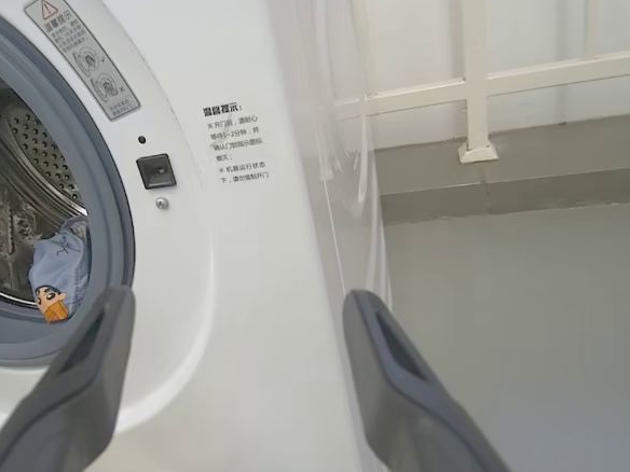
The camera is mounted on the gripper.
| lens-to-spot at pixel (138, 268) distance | 366 mm |
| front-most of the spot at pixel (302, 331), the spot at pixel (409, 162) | the spot at pixel (302, 331) |
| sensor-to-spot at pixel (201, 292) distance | 362 mm |
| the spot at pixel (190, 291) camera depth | 365 mm |
